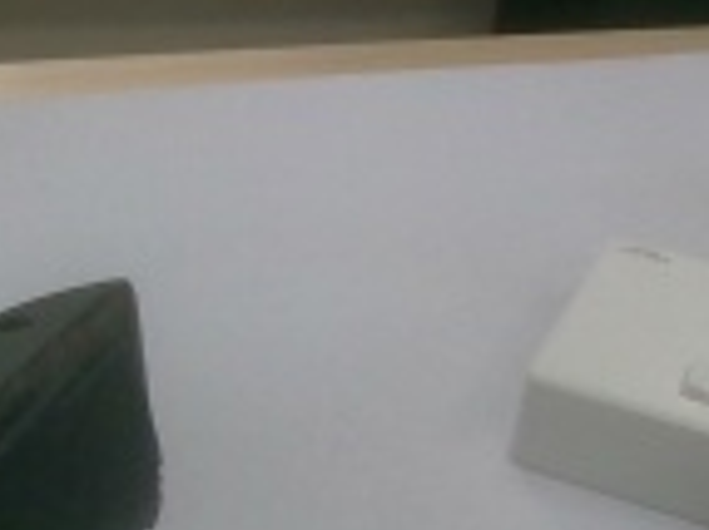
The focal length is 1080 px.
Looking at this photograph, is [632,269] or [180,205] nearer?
[632,269]

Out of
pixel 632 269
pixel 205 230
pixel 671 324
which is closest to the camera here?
pixel 671 324

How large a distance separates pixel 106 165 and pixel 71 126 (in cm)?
3.4

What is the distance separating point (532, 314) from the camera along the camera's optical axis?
310mm

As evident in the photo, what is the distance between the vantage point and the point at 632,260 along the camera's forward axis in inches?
11.60

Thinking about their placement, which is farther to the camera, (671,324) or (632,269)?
(632,269)

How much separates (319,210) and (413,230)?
1.24 inches

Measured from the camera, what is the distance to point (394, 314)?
304mm

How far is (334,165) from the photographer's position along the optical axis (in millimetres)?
394

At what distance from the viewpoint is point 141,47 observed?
162.8 cm

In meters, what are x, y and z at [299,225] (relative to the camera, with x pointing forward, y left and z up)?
(0.349, 0.016, 0.013)

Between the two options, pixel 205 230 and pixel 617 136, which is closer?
pixel 205 230

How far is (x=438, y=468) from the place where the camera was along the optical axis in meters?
0.246

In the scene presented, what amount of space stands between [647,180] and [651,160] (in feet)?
0.075

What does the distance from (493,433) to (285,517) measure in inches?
2.28

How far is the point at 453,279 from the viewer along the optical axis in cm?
32.7

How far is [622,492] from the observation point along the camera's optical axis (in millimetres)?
239

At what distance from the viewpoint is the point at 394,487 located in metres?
0.238

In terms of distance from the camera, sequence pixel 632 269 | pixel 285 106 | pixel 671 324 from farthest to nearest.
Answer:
pixel 285 106 > pixel 632 269 > pixel 671 324

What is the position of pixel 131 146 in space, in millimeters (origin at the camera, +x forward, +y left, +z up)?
(391, 75, 41)

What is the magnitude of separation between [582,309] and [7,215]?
0.175 metres

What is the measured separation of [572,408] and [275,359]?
8.2 cm

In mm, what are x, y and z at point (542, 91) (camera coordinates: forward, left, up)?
(492, -88, 80)
